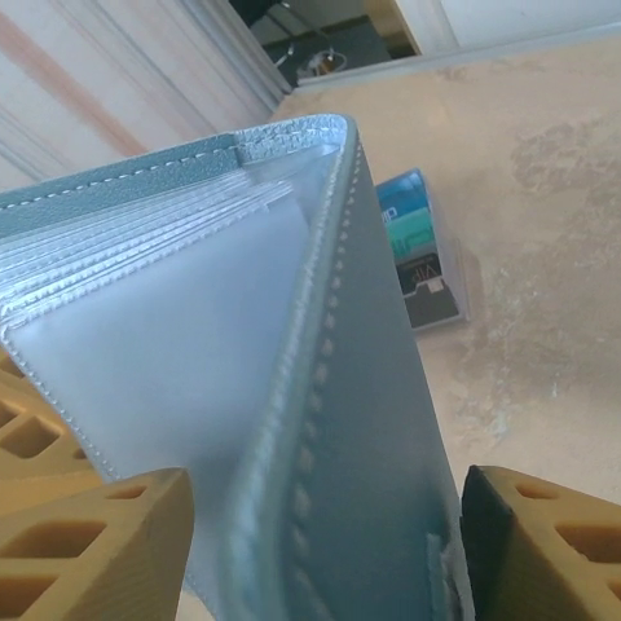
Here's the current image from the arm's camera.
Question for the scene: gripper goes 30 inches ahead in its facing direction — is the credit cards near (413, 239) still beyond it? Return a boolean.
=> false
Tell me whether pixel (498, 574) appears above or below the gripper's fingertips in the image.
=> below
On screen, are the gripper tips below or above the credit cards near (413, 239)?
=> below
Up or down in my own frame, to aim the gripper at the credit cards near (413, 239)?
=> down
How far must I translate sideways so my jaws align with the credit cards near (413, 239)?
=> right 2.6 inches
